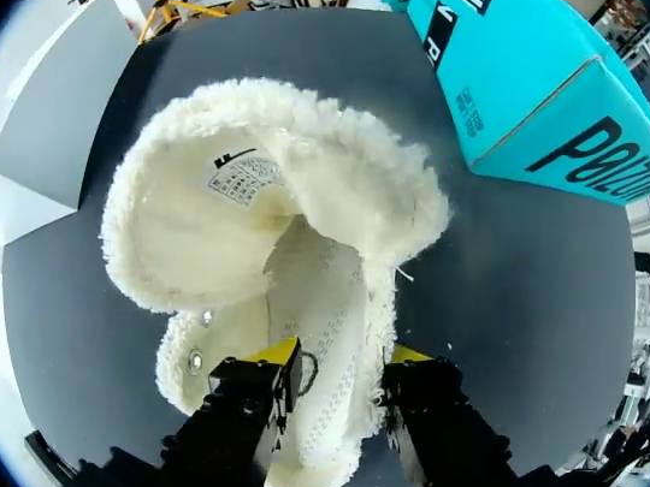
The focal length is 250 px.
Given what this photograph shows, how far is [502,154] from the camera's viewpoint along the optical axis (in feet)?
0.499

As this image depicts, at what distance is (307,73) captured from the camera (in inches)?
8.10

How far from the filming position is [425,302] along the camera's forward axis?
0.556 ft

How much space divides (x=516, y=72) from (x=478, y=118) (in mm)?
59

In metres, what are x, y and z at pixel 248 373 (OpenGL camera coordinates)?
(-0.027, -0.045, -0.077)

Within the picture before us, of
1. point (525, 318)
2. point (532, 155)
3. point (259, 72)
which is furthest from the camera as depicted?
point (259, 72)

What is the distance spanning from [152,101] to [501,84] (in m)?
0.331

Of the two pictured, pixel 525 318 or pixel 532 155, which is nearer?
pixel 532 155

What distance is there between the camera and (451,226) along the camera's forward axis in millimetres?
180

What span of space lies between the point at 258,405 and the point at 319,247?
11.4 centimetres

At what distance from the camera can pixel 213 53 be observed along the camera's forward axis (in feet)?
0.704

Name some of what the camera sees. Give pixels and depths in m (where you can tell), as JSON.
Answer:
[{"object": "shoe", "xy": [302, 263], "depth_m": 0.165}, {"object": "tongue", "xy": [212, 221]}]

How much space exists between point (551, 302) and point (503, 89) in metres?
0.199

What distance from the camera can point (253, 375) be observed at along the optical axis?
0.076 metres

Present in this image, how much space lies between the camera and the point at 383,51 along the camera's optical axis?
21.6 centimetres

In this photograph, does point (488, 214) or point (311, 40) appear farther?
point (311, 40)

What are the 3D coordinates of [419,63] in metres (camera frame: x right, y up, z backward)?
(0.101, 0.201, -0.214)

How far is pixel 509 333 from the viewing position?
164 millimetres
